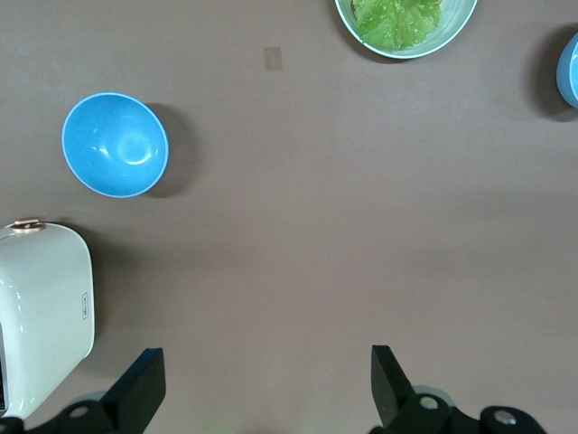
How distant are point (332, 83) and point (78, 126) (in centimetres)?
34.8

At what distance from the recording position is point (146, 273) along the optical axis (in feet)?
1.820

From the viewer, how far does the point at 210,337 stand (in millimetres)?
586

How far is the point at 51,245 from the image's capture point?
468 millimetres

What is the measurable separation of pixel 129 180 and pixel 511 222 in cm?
59.0

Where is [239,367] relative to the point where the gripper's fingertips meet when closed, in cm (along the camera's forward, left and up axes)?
(43.8, 8.0, -19.1)

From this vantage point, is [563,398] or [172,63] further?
[563,398]

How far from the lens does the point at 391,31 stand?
45.6cm

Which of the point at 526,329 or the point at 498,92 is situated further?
the point at 526,329

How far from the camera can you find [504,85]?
1.665 ft

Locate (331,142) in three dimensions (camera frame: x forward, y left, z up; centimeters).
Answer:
(51.7, -5.9, 11.6)

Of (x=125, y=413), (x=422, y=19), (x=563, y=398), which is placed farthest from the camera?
(x=563, y=398)

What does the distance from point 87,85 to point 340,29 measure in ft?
1.189

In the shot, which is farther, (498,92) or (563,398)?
(563,398)

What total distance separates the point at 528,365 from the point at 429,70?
544 mm

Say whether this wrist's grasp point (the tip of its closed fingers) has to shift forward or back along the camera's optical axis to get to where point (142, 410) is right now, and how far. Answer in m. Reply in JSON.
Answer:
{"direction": "back", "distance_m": 0.037}

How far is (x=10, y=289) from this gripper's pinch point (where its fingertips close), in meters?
0.380

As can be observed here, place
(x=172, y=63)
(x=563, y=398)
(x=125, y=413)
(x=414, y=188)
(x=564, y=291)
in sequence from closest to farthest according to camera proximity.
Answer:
(x=125, y=413) → (x=172, y=63) → (x=414, y=188) → (x=564, y=291) → (x=563, y=398)

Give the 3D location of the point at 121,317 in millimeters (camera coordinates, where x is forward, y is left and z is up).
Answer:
(571, 280, -159)

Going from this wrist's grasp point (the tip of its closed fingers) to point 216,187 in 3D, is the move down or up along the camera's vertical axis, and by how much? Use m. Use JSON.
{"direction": "up", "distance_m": 0.112}

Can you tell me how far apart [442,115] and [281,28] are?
0.865 ft

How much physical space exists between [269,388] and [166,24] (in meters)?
0.594

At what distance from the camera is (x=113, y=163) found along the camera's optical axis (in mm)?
497

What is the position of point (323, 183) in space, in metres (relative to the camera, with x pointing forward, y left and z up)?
(0.531, -0.048, 0.056)

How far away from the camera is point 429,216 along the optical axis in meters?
0.551

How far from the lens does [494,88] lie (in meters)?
0.508

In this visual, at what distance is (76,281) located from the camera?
1.619ft
